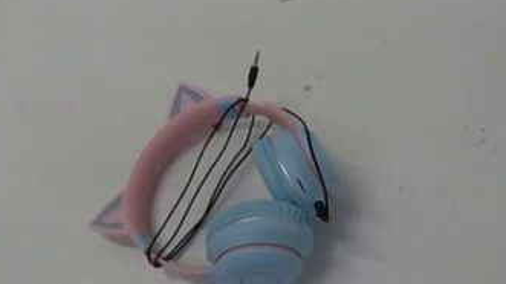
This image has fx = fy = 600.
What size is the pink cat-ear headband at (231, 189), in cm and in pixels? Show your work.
Real span ≈ 17.3 cm
Endpoints: (181, 275), (279, 107)
Span in pixels = √((279 − 181)² + (275 − 107)²) = 194 px
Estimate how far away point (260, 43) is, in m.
0.634
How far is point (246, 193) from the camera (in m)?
0.560
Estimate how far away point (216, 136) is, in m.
0.597
